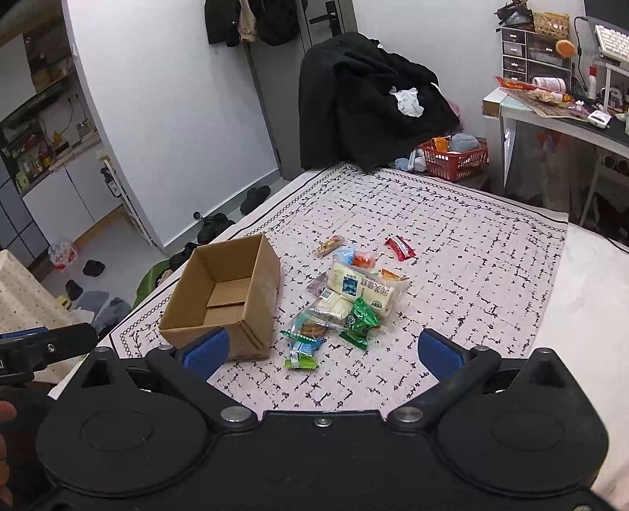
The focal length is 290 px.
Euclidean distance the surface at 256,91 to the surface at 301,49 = 473 mm
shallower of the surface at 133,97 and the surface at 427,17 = the surface at 427,17
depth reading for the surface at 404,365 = 355 mm
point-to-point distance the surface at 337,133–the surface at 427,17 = 606 mm
